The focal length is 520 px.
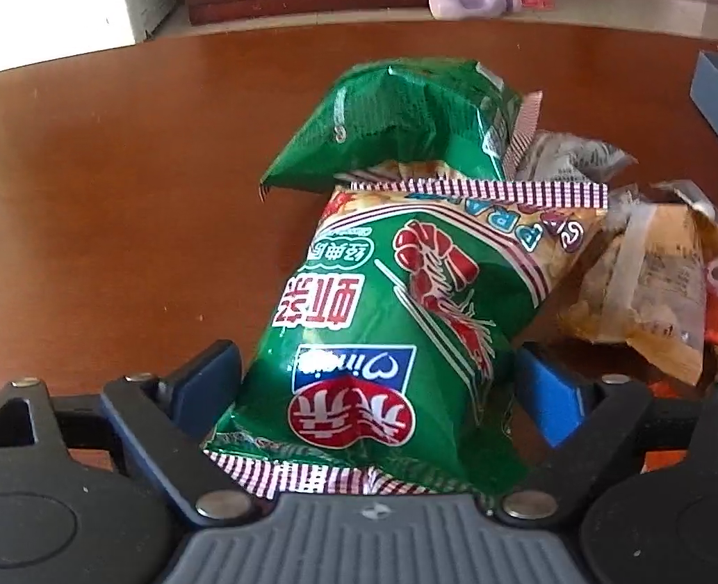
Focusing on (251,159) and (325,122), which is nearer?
(325,122)

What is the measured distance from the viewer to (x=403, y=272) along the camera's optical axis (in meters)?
0.132

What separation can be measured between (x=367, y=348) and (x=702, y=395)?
0.500ft

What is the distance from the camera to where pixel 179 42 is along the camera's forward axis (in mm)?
468

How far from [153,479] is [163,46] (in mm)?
509

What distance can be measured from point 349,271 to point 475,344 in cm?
3.8

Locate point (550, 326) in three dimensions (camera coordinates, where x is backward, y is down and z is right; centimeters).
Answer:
(-21.4, 1.6, 8.1)

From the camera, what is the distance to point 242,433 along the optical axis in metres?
0.128

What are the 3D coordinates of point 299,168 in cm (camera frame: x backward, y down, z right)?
(-23.6, -5.7, -2.8)

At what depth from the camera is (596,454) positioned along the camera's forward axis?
0.076 meters

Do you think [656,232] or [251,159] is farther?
[251,159]

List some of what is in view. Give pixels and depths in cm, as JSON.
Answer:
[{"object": "brown table", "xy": [67, 210], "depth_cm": 29.3}, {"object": "green prawn cracker bag", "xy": [387, 321], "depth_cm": 12.5}]

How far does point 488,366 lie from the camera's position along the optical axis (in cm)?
13.2

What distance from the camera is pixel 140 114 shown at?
14.48 inches

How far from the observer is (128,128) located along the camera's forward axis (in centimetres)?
35.6

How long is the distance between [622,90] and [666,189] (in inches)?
5.38

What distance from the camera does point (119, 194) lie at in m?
0.300

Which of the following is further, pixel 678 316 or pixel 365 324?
pixel 678 316
